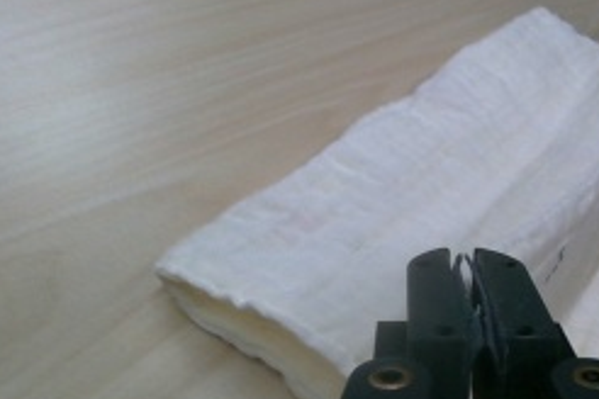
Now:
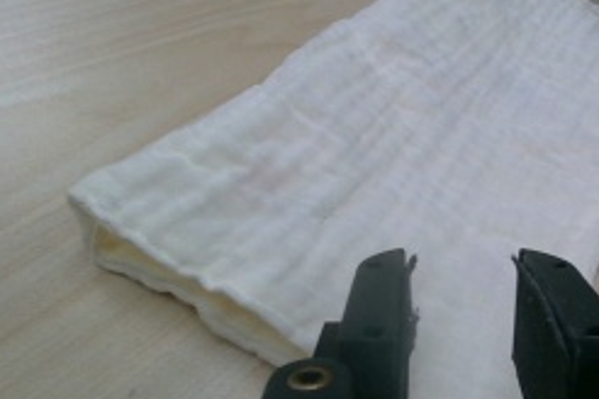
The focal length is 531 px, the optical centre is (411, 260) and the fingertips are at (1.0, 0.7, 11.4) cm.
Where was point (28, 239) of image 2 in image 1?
[142, 318]
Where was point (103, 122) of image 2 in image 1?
[208, 209]
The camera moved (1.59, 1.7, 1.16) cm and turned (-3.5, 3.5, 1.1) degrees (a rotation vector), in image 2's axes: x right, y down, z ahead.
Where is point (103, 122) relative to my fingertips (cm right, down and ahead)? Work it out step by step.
In image 1: (208, 209)
Lens distortion: small
With the camera's turn undone = (208, 209) rotated by (3.5, -3.5, -1.1) degrees = (167, 179)
Shift in x = 167 - 103 = 64 px
Pixels from centre = 167 - 411 = -244 px
Depth = (focal length × move right - pixels from centre × move ahead) / shift = (531 × 1.59 - (-244) × 1.16) / 64 = (844.29 - (-283.04)) / 64 = 1127.33 / 64 = 17.6 cm
Right of the camera ≈ -10.3 cm
Down from the camera ≈ -4.7 cm
From the fingertips = (right, down, depth) - fingertips = (-10.3, -4.7, 17.6) - (1.0, 0.7, 11.4) = (-11.3, -5.4, 6.2) cm
Is that point where the fingertips would close? no
